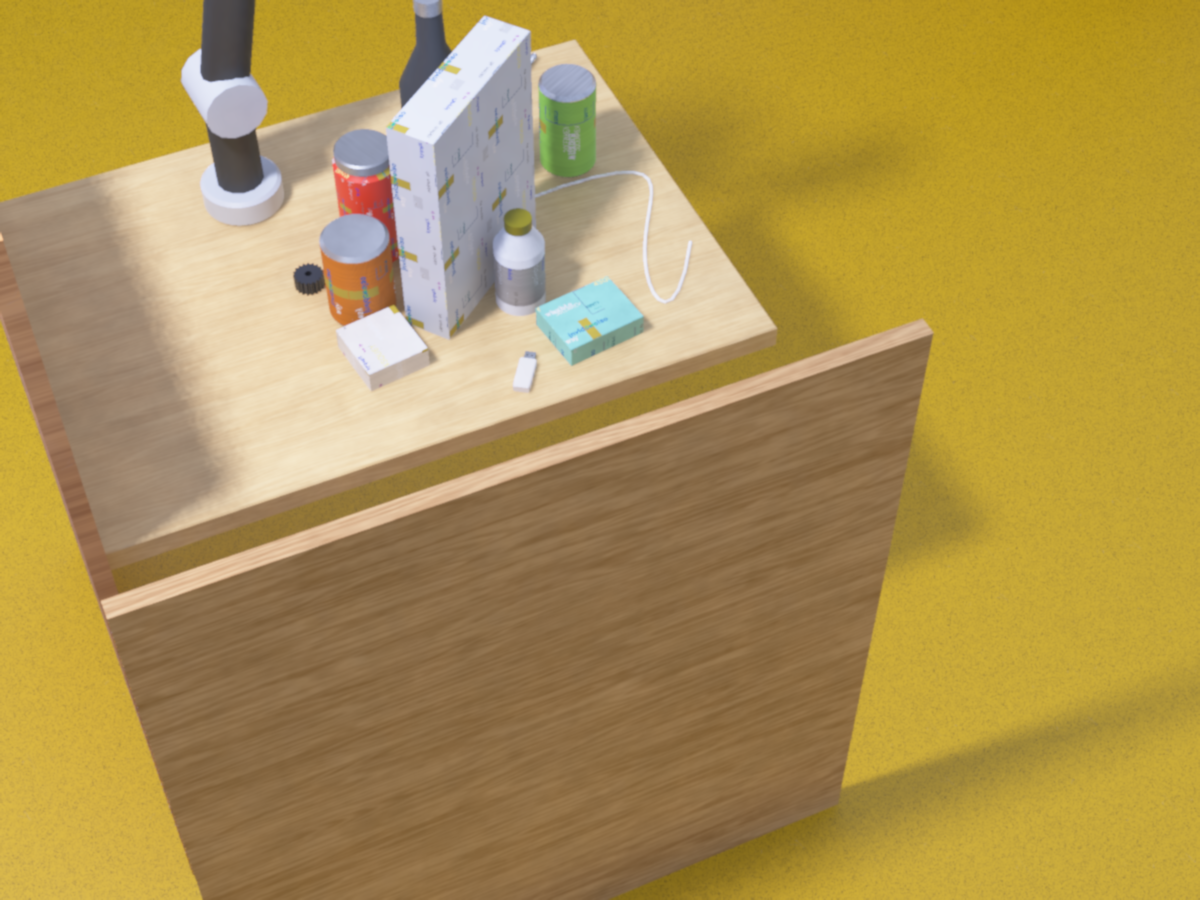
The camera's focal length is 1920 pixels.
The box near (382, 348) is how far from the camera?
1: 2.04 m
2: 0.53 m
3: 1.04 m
1
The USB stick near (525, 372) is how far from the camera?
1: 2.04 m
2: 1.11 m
1
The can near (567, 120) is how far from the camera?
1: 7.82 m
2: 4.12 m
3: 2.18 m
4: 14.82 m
3
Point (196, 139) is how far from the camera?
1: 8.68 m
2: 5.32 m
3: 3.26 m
3
